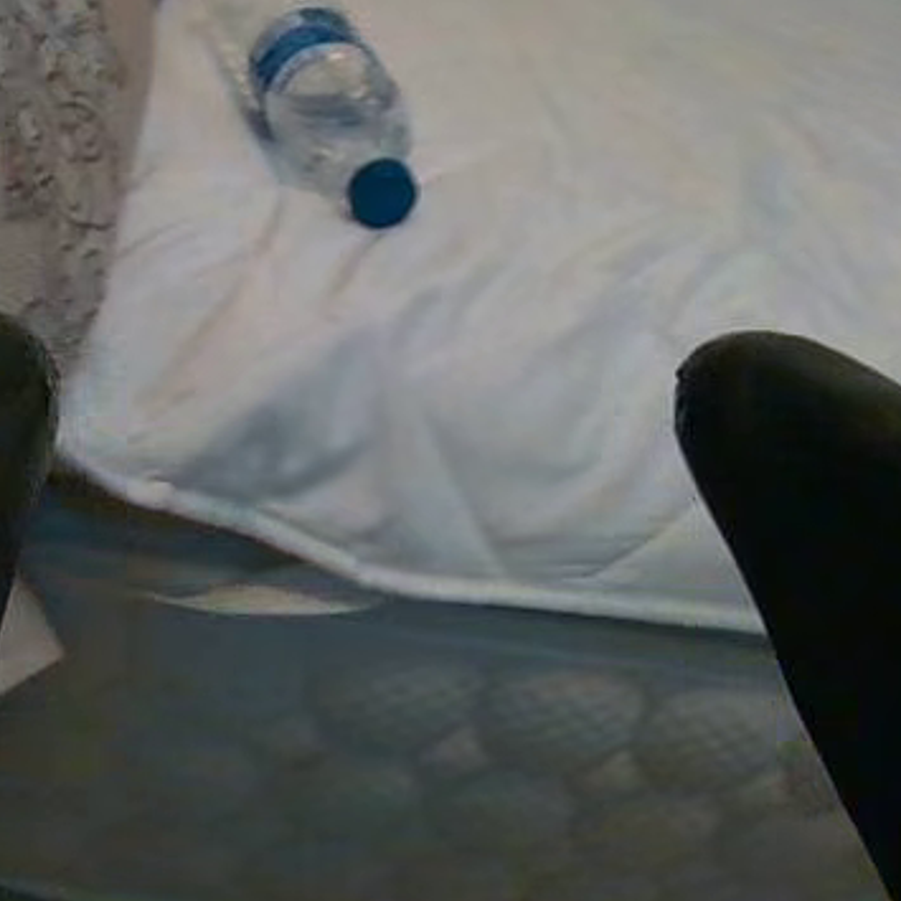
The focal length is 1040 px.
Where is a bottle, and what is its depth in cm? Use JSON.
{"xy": [326, 97], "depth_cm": 46.1}
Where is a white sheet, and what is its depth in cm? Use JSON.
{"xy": [686, 130], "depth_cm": 61.5}
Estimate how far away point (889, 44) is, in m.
0.89
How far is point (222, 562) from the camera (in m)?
0.36
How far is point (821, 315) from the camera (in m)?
0.47
